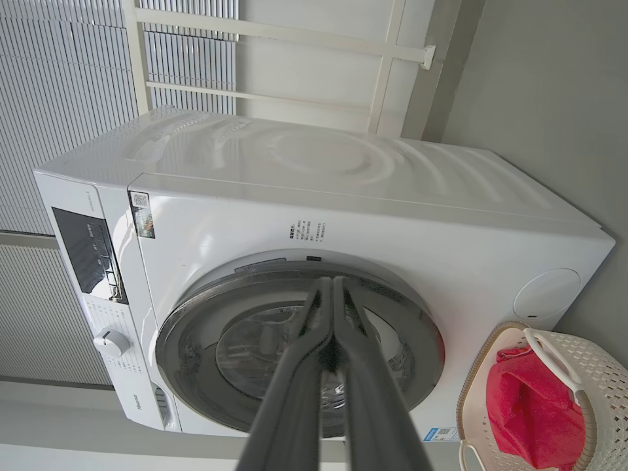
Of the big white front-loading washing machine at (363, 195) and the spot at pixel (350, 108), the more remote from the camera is the spot at pixel (350, 108).
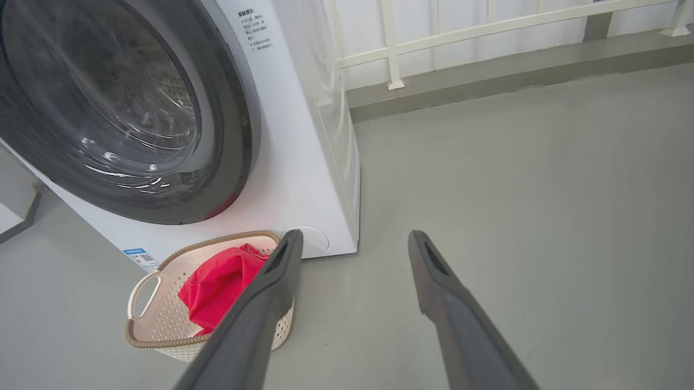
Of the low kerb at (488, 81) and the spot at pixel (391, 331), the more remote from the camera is the low kerb at (488, 81).
